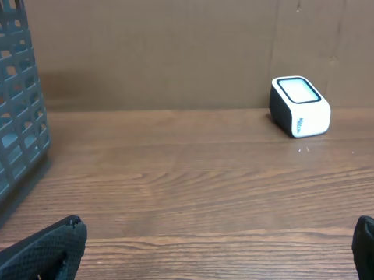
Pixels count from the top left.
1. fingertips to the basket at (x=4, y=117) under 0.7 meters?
yep
